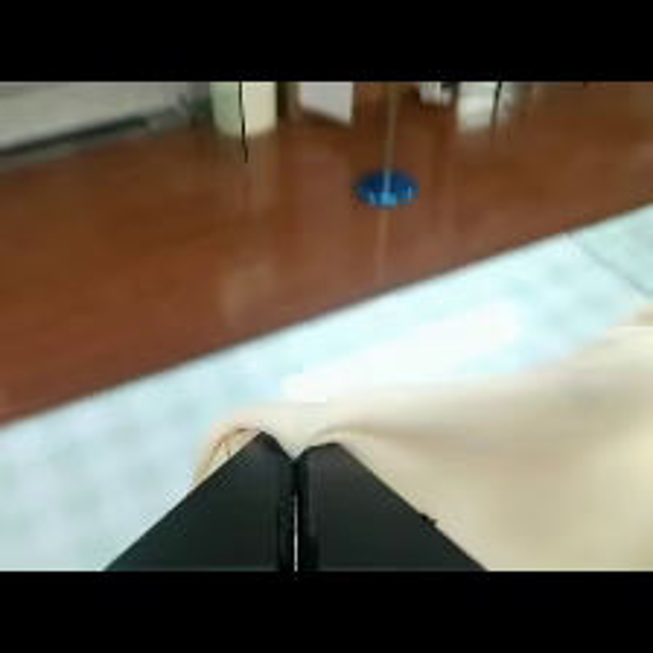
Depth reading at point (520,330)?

1.0 m

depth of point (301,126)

3.0 m

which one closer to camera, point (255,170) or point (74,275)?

point (74,275)

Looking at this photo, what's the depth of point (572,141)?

2.9 m

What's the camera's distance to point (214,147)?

2.9 m

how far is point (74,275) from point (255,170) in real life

0.9 m

